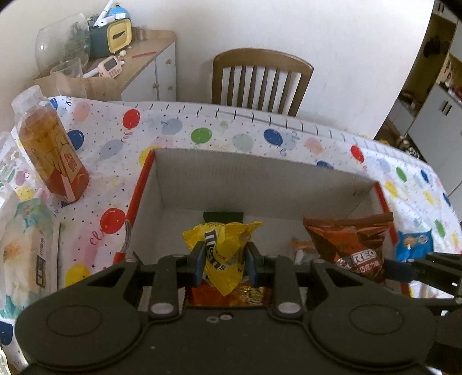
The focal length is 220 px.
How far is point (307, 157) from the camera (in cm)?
39.0
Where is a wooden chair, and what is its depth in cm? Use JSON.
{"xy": [262, 58], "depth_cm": 73.6}
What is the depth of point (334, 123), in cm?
112.1
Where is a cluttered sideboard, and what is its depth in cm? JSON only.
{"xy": [138, 58], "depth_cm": 57.9}
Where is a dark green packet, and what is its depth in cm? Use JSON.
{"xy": [223, 215], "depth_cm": 28.3}
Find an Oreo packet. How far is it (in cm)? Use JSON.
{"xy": [352, 245], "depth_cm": 15.1}
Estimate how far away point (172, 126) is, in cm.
39.6
